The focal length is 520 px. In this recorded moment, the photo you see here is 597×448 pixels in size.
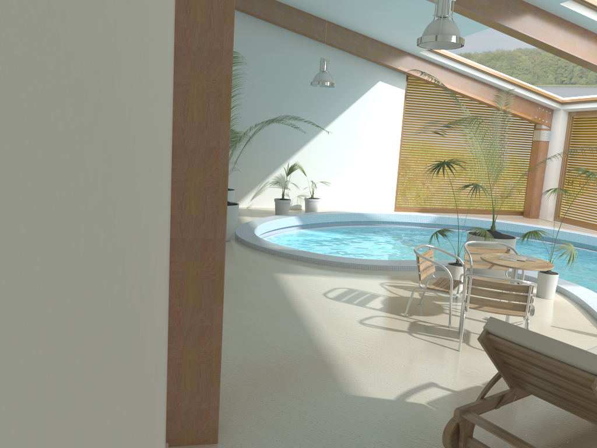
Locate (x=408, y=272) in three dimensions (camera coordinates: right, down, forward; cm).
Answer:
(160, 71, 752)

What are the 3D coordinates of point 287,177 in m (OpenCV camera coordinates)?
(-0.28, -1.20, 13.40)

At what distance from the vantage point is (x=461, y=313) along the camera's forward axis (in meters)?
5.10

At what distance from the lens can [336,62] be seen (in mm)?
13161

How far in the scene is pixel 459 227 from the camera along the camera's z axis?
44.4ft

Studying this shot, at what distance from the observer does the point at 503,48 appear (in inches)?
761

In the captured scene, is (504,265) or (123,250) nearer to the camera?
(123,250)

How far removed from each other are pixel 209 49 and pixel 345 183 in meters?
11.2

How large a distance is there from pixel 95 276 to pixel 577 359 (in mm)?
2696

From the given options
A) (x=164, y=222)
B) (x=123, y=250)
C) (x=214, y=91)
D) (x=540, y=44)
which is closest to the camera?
(x=123, y=250)

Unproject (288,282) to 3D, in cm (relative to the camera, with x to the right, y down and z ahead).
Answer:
(-12, 74, 664)

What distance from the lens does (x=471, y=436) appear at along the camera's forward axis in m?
3.07

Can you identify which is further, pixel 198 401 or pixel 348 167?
pixel 348 167

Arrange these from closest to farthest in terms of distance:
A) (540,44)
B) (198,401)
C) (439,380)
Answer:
(198,401), (439,380), (540,44)

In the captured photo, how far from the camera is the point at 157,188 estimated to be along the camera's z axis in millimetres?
1315

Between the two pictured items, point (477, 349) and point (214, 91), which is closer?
point (214, 91)

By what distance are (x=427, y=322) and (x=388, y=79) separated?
9.47 m

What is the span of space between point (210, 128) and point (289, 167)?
35.0 feet

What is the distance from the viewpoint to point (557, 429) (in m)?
3.46

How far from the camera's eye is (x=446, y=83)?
1353 centimetres

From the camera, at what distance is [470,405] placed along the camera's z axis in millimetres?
3025

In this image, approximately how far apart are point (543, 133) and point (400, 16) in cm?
619

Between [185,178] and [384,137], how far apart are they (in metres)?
11.6
